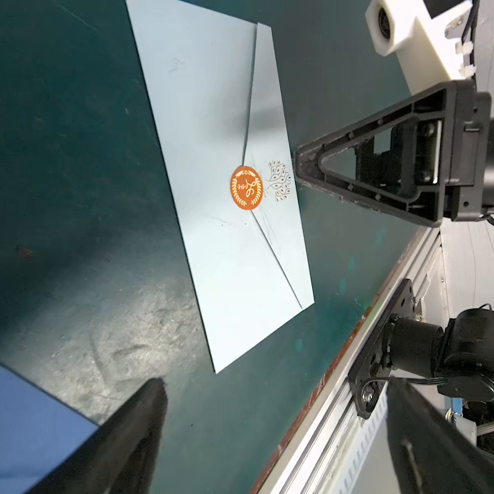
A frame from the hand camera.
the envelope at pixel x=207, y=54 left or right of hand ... Left
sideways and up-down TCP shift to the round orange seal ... Left: 2 cm, up: 3 cm
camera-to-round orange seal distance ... 20 cm
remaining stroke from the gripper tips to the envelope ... 15 cm
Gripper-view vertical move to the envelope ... Up
